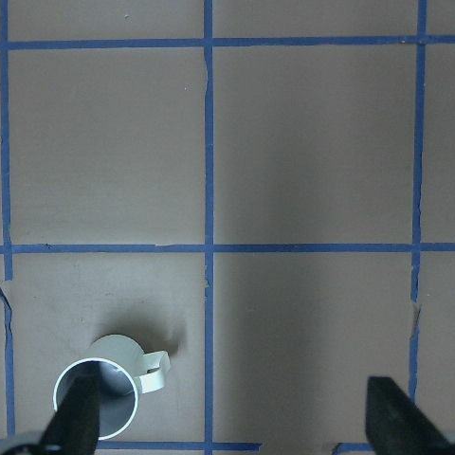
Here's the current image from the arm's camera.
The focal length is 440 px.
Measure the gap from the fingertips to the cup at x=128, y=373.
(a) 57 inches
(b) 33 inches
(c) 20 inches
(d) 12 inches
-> d
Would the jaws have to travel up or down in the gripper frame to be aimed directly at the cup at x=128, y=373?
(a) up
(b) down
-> b
